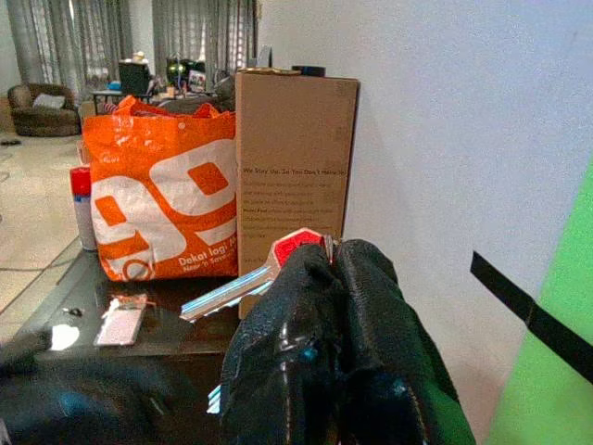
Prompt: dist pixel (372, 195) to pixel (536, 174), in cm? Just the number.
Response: 27.0

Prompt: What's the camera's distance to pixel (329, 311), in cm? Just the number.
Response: 6.6

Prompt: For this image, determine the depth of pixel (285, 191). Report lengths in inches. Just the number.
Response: 22.4

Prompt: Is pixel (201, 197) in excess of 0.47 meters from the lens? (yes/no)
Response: Yes.

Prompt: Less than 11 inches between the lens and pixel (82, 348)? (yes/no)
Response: No.

